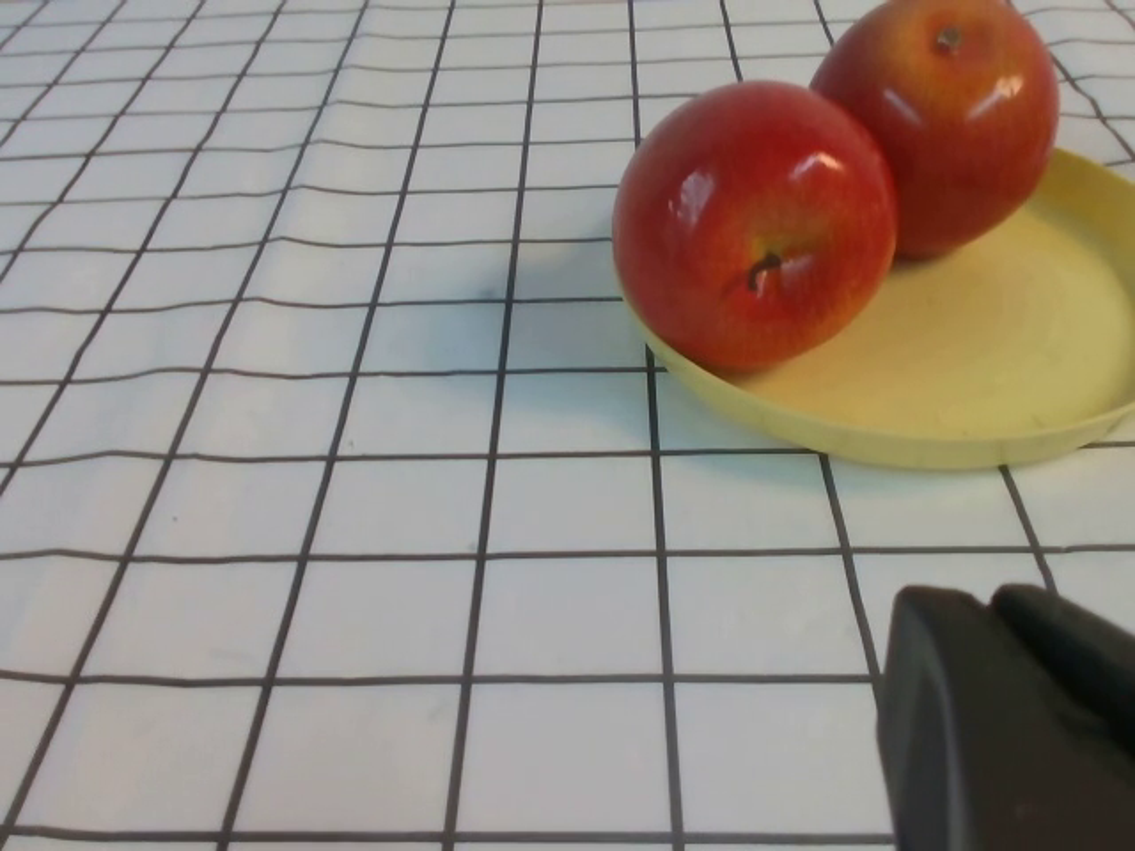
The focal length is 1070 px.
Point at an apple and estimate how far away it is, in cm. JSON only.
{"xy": [754, 220], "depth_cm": 28.9}
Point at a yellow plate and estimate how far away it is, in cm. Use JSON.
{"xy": [990, 353], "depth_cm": 33.7}
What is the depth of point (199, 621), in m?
0.279
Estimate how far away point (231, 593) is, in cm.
28.6
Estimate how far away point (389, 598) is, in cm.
28.1
